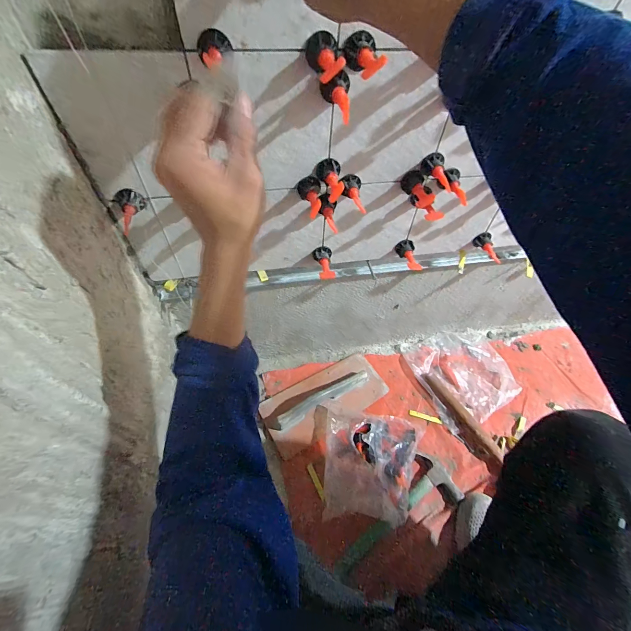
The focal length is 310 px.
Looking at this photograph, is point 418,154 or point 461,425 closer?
point 418,154

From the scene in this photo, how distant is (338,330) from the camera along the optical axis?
2.612 feet

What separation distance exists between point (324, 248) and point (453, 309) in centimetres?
44.7

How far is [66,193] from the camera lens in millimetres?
322

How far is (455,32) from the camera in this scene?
18.4 centimetres

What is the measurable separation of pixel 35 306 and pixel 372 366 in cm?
73.1

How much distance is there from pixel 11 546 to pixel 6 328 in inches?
5.80

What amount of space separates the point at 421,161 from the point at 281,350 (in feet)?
1.84

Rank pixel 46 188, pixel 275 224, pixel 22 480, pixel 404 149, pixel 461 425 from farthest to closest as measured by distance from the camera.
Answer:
pixel 461 425 → pixel 275 224 → pixel 404 149 → pixel 46 188 → pixel 22 480

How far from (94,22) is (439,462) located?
2.882ft

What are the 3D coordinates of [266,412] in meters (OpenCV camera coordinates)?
(-0.120, 0.238, 0.770)

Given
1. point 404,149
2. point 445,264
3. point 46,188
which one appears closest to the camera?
point 46,188

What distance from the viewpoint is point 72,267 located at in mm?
314

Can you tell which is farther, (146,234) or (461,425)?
(461,425)

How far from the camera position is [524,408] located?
0.81m

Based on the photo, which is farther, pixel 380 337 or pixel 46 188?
pixel 380 337

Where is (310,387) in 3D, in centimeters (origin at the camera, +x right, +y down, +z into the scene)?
(-1.2, 18.6, 81.4)

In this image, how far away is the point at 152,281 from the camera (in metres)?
0.53

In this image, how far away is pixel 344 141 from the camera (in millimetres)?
395

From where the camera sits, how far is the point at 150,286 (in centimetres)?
52.4

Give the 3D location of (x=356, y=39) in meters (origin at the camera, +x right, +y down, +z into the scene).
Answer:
(0.040, -0.275, 0.314)

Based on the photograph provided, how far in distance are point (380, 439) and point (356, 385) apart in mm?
155

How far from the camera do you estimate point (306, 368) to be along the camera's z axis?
834 mm
